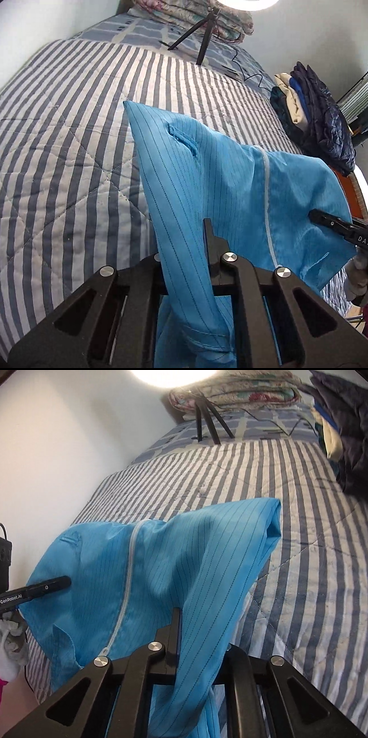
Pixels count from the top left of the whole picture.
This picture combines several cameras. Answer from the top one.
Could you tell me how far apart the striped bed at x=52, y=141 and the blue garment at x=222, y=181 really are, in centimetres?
About 19.1 centimeters

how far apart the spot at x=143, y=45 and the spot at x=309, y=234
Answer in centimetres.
About 56.9 centimeters

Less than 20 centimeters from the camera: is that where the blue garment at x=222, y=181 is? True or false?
True

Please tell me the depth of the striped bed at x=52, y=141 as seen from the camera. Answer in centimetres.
About 15.7 centimeters

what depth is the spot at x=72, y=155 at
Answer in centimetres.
About 16.3 centimeters

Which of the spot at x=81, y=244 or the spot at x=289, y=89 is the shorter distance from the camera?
The spot at x=81, y=244

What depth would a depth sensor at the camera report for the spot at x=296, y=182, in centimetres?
About 16.0 centimeters

